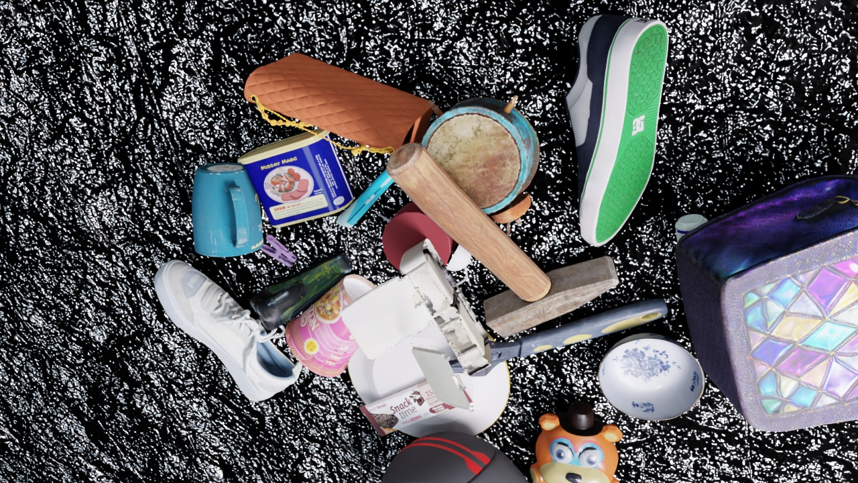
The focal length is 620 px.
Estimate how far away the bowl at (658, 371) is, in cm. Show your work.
Edges: (597, 376), (704, 376)
True size parallel to the image plane ≈ 12.5 cm
Apparent size = 704 − 597 = 107 px
Distance from the camera = focal length × true size ÷ apparent size = 620 × 12.5 ÷ 107 = 72.4 cm
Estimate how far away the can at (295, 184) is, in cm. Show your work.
Edges: (258, 197), (341, 164)
True size parallel to the image plane ≈ 10.7 cm
Apparent size = √((341 − 258)² + (197 − 164)²) = 89 px
Distance from the camera = focal length × true size ÷ apparent size = 620 × 10.7 ÷ 89 = 74.5 cm
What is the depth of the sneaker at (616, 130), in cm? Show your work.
Edges: (623, 16), (596, 245)
True size parallel to the image plane ≈ 23.4 cm
Apparent size = √((623 − 596)² + (245 − 16)²) = 231 px
Distance from the camera = focal length × true size ÷ apparent size = 620 × 23.4 ÷ 231 = 62.8 cm
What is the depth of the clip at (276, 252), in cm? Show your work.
Edges: (265, 237), (296, 260)
True size parallel to the image plane ≈ 5.1 cm
Apparent size = √((296 − 265)² + (260 − 237)²) = 39 px
Distance from the camera = focal length × true size ÷ apparent size = 620 × 5.1 ÷ 39 = 81.1 cm
